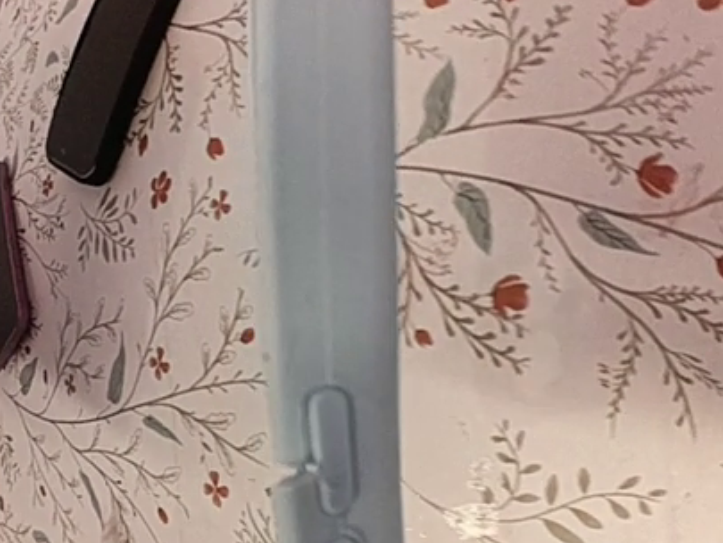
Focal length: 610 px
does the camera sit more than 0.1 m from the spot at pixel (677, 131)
yes
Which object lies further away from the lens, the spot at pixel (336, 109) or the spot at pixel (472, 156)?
the spot at pixel (472, 156)
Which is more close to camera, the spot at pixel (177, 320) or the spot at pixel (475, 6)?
the spot at pixel (475, 6)
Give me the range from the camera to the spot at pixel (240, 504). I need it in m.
0.221 m
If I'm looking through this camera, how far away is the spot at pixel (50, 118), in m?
0.323 m
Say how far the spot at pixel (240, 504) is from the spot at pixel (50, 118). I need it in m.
0.250 m
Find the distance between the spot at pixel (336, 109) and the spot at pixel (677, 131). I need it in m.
0.134 m
